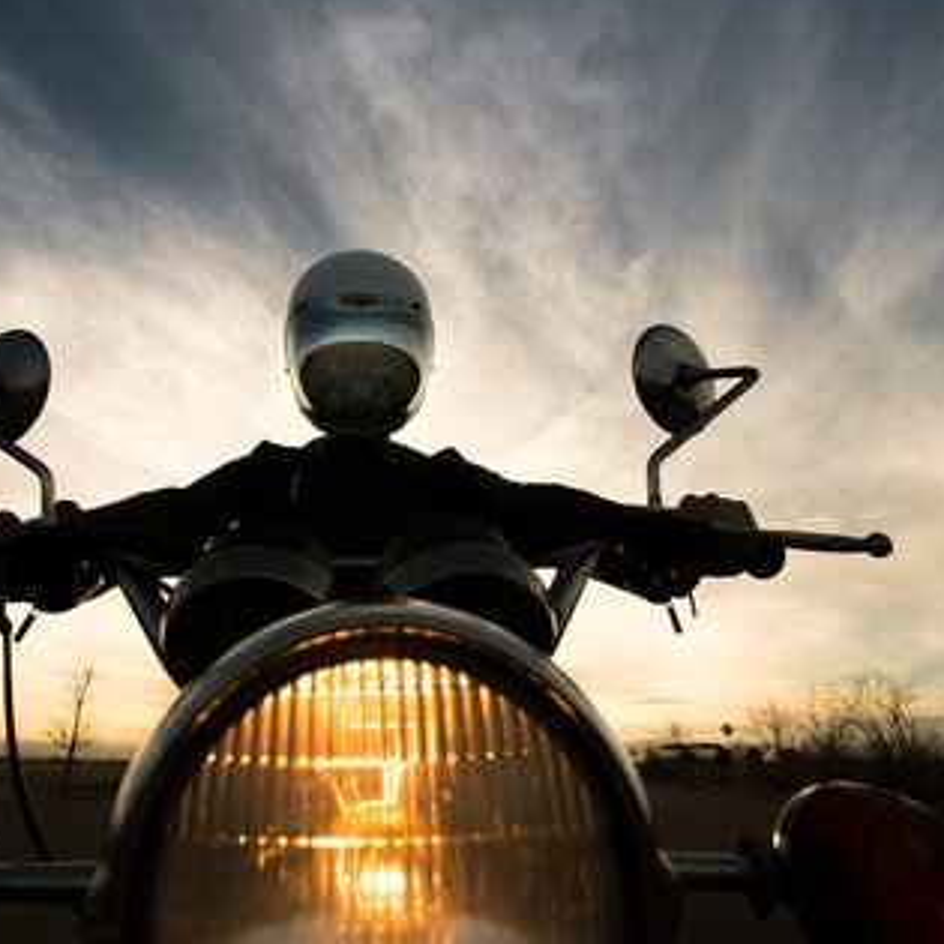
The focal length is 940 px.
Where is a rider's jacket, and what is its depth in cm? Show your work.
Pixel: (352, 498)
Edges: (76, 516), (615, 504)
Span in the image = √((615 − 76)² + (516 − 504)²) = 539 px
Actual span ≈ 71.1 cm
Distance from the camera = focal length × actual span / span in the image = 940 × 71.1 / 539 = 124.0 cm
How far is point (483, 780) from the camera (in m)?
0.57
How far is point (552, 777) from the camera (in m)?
0.57
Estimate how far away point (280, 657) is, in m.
0.56
